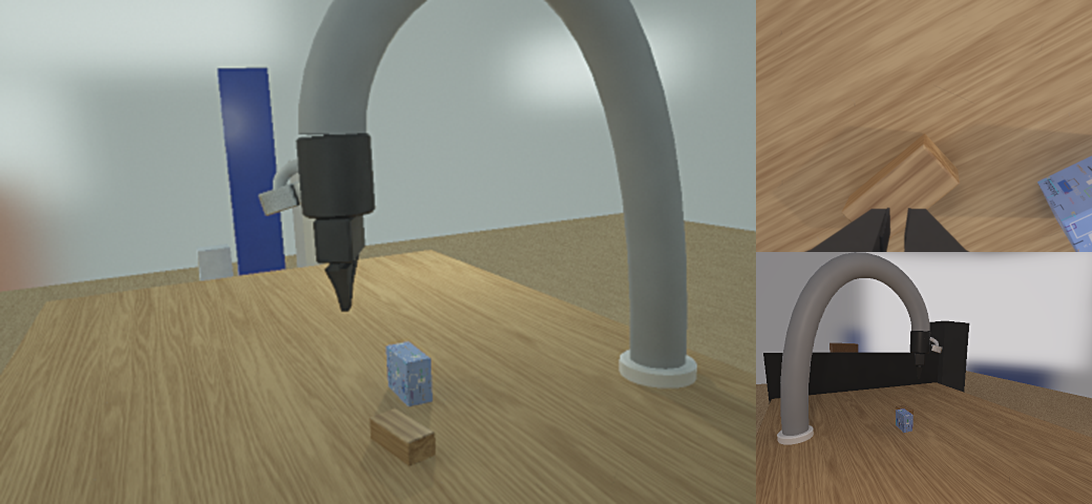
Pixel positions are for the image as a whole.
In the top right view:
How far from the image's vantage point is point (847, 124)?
26.2 centimetres

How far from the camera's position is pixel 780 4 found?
24.3cm

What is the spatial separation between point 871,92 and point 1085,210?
0.147 metres

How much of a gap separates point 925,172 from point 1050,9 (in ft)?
0.414

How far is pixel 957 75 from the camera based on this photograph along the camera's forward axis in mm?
251

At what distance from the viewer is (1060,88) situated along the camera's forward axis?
0.251m

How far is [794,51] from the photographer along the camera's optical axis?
25.1cm

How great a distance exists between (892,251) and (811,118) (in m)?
0.112

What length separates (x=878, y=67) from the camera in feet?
0.824

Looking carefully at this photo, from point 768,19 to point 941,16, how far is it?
0.108 metres

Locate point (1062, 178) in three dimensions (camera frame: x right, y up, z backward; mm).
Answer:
(91, -34, -255)

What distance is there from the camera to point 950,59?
248mm

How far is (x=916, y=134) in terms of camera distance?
0.262 meters

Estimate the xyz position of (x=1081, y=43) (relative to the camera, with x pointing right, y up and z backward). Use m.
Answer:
(0.099, 0.052, -0.243)
